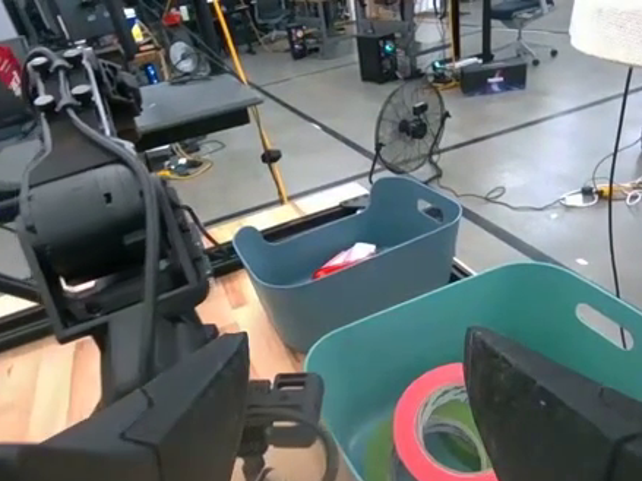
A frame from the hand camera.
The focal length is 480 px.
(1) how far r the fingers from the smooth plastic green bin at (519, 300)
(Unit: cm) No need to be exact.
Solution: My estimate: 43 centimetres.
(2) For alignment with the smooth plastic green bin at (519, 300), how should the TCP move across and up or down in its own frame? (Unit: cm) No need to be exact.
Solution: Go 20 centimetres right and 15 centimetres down.
